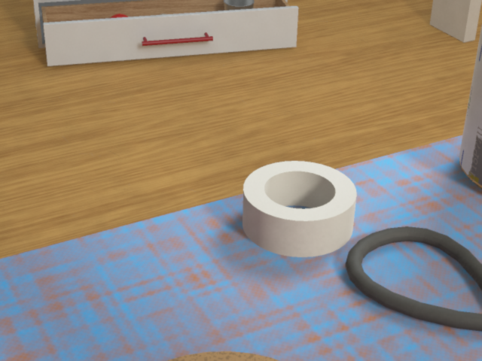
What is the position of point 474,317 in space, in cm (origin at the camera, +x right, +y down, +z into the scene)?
(9.0, 5.3, 33.9)

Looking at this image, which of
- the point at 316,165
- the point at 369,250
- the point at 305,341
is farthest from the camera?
the point at 316,165

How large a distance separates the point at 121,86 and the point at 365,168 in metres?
1.549

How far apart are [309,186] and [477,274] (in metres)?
0.088

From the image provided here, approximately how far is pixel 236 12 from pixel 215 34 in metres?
0.072

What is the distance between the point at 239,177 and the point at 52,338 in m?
1.293

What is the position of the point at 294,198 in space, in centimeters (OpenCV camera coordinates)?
(2.5, 0.8, 41.4)

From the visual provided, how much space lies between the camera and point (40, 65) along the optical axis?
2035 mm

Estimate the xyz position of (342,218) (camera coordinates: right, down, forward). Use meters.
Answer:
(0.044, 0.016, 0.379)

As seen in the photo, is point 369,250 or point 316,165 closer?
point 369,250

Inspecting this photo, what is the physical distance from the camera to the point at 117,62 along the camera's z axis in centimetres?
205.5

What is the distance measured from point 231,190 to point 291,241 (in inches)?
47.55

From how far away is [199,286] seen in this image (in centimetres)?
36.2

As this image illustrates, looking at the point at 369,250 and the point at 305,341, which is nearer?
the point at 305,341

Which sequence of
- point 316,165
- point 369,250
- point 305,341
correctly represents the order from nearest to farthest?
1. point 305,341
2. point 369,250
3. point 316,165

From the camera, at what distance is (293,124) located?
180.9 centimetres

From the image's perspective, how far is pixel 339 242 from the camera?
0.385 meters

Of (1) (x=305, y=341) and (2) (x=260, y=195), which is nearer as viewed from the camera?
(1) (x=305, y=341)

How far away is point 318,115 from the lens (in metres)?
1.847

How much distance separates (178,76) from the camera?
1.998m

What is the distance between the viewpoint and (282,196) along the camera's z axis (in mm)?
412

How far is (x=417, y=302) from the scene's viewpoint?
1.135ft

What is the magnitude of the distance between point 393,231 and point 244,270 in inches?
2.74
